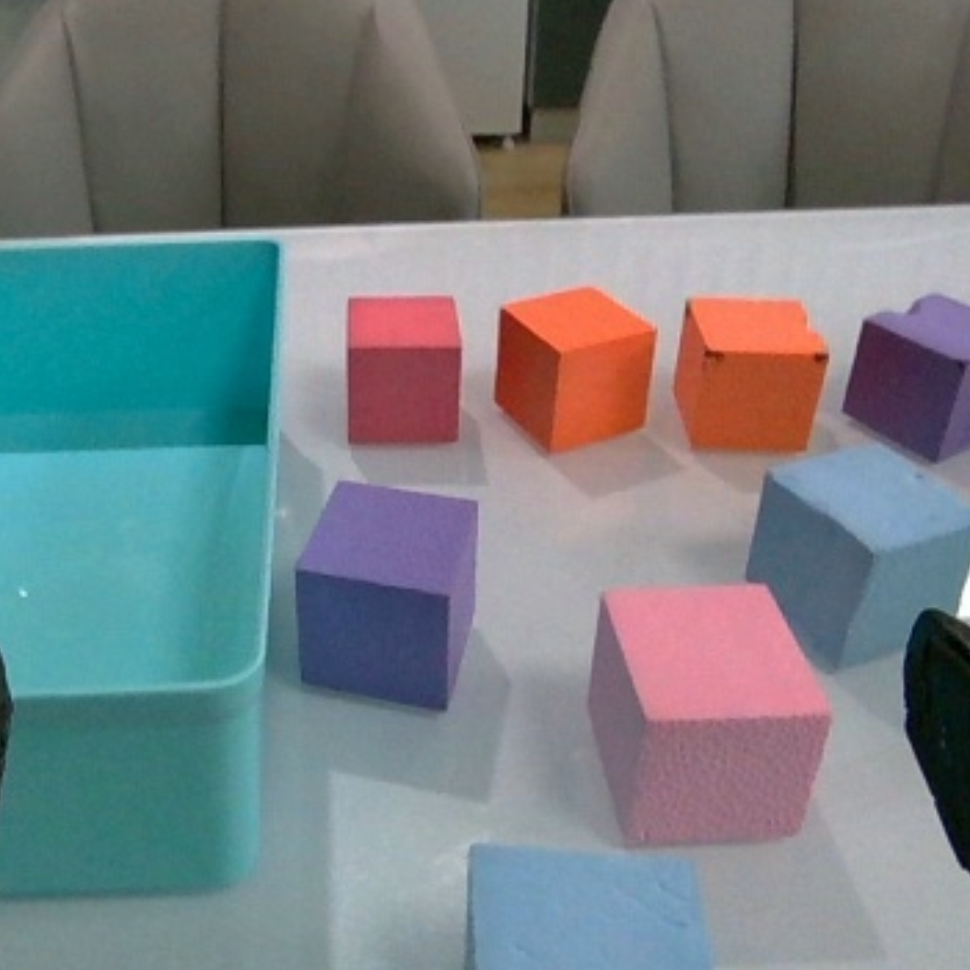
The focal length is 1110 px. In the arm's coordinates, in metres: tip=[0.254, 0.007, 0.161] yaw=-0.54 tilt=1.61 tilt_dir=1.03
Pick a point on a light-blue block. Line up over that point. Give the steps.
Light-blue block: at (587, 943)
Spot straight below the gripper: below the image
Offset right in the image ~ 0.061 m
Offset up in the image ~ 0.100 m
Image right, in the arm's axes = (cos(yaw), sin(yaw)) = (cos(-0.54), sin(-0.54)) = (0.858, -0.514)
Image up, in the arm's axes = (-sin(yaw), cos(yaw)) = (0.514, 0.858)
Move = offset right * image right + offset up * image up = 0.061 * (0.858, -0.514) + 0.100 * (0.514, 0.858) = (0.104, 0.054) m
New position = tip + move = (0.254, 0.007) + (0.104, 0.054) = (0.358, 0.061) m
Length of the move = sqrt(0.104**2 + 0.054**2) = 0.117 m
Lined up before the move (within 0.02 m)? 0.117 >= 0.02, so no
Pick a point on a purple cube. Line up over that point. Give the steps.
Purple cube: at (385, 570)
Spot straight below the gripper: below the image
Offset right in the image ~ 0.017 m
Offset up in the image ~ 0.244 m
Image right, in the arm's axes = (cos(yaw), sin(yaw)) = (cos(-0.54), sin(-0.54)) = (0.858, -0.514)
Image up, in the arm's axes = (-sin(yaw), cos(yaw)) = (0.514, 0.858)
Move = offset right * image right + offset up * image up = 0.017 * (0.858, -0.514) + 0.244 * (0.514, 0.858) = (0.140, 0.201) m
New position = tip + move = (0.254, 0.007) + (0.140, 0.201) = (0.394, 0.208) m
Length of the move = sqrt(0.140**2 + 0.201**2) = 0.245 m
Lined up before the move (within 0.02 m)? 0.245 >= 0.02, so no
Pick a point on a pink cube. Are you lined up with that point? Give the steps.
Pink cube: at (708, 708)
Spot straight below the gripper: below the image
Offset right in the image ~ 0.114 m
Offset up in the image ~ 0.177 m
Image right, in the arm's axes = (cos(yaw), sin(yaw)) = (cos(-0.54), sin(-0.54)) = (0.858, -0.514)
Image up, in the arm's axes = (-sin(yaw), cos(yaw)) = (0.514, 0.858)
Move = offset right * image right + offset up * image up = 0.114 * (0.858, -0.514) + 0.177 * (0.514, 0.858) = (0.189, 0.093) m
New position = tip + move = (0.254, 0.007) + (0.189, 0.093) = (0.443, 0.100) m
Length of the move = sqrt(0.189**2 + 0.093**2) = 0.211 m
Lined up (within 0.02 m)? 0.211 >= 0.02, so no
